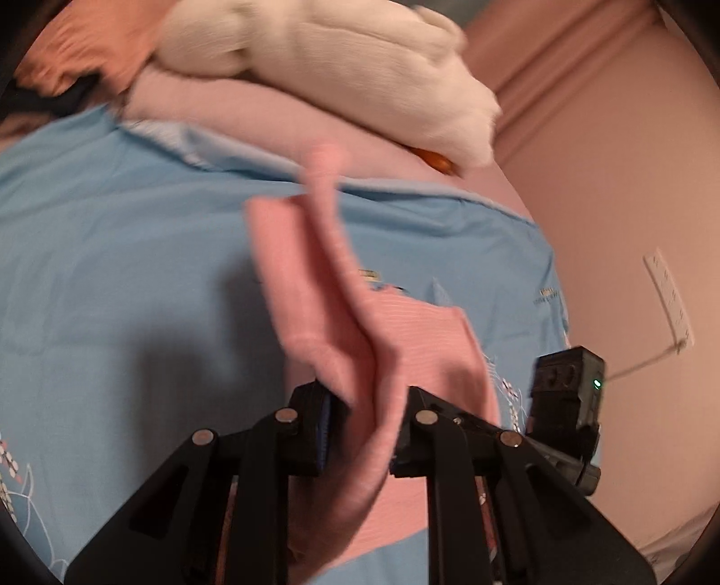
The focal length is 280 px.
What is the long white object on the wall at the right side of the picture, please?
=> It looks like a power strip.
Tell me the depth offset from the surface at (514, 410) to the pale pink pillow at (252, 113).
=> -10.7 cm.
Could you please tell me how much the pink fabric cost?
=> I'm sorry, but the photo can't show what the pink fabric cost.
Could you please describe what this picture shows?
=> A black gripper is holding a pink piece of fabric over a blue sheet, with soft white and pink items behind it and a pinkish wall to the right.
